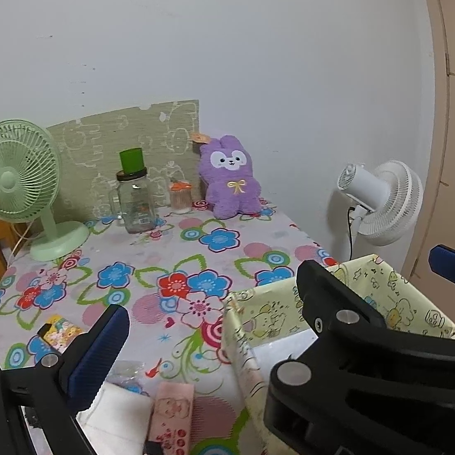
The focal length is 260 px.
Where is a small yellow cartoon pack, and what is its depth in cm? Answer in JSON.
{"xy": [61, 330], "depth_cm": 27.3}
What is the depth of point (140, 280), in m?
0.403
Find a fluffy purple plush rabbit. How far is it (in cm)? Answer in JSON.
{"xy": [230, 181], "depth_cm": 58.4}
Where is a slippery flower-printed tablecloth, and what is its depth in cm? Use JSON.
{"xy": [154, 272], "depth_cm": 42.9}
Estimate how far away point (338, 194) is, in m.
0.862
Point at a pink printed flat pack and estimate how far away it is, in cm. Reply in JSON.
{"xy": [172, 417], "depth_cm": 19.9}
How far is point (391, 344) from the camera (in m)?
0.052
